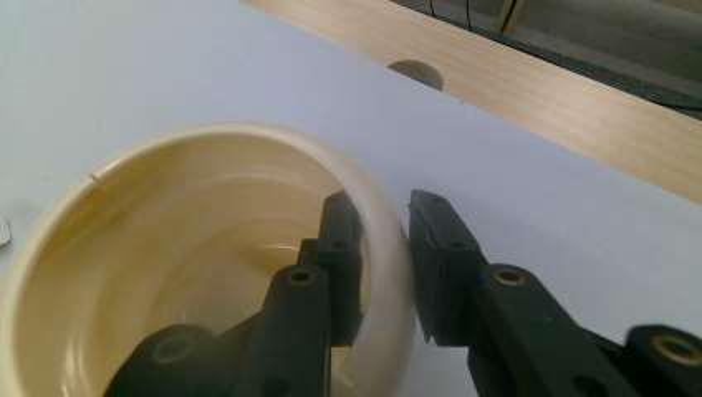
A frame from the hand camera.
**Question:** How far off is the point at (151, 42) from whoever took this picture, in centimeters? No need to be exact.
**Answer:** 27 centimeters.

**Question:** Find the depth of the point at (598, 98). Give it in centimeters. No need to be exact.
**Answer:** 28 centimeters.

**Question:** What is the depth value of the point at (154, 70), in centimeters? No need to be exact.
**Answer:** 26 centimeters.

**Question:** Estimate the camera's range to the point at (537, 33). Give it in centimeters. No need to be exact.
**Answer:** 130 centimeters.

